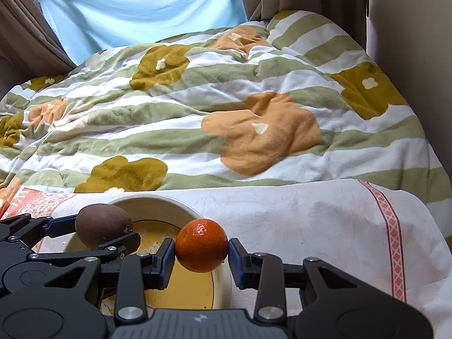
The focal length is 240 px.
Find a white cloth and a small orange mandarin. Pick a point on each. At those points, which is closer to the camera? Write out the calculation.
White cloth: pixel (324, 221), depth ≈ 21.6 cm
Small orange mandarin: pixel (202, 246), depth ≈ 13.1 cm
Comparison: 13.1 < 21.6
Closer: small orange mandarin
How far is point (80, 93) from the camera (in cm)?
88.5
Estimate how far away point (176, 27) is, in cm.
112.1
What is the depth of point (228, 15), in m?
1.039
